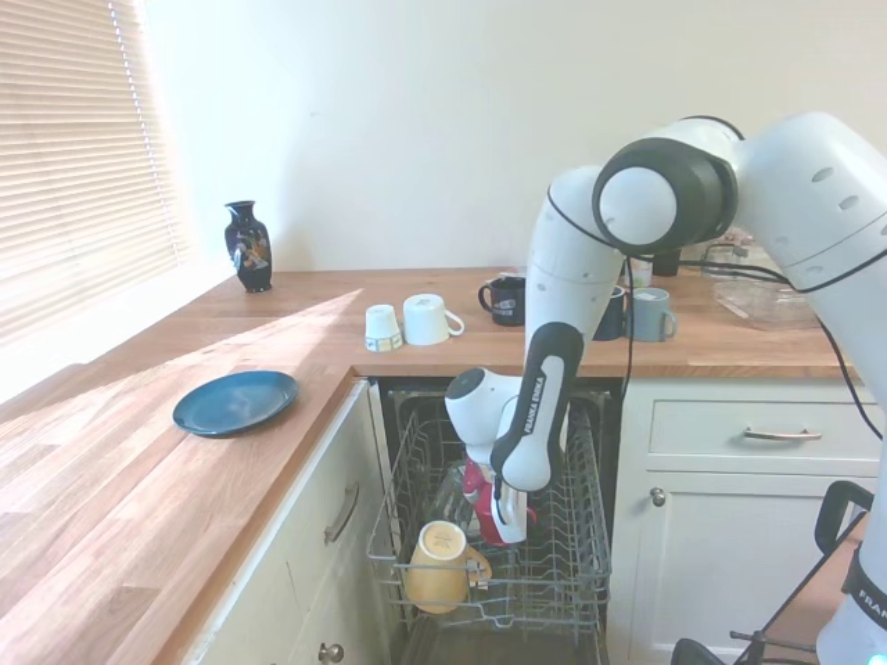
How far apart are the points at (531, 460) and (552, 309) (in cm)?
20.2
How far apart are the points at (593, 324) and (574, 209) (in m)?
0.14
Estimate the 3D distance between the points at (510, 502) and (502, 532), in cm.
5.1
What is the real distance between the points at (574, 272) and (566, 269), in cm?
1.0
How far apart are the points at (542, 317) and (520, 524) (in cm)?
36.5
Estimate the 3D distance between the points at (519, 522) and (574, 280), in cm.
40.8
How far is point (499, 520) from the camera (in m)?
0.82
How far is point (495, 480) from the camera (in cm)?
85.3
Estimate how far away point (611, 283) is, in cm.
65.9
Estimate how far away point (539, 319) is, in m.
0.66
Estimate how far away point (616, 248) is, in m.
0.62
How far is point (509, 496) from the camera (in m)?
0.84
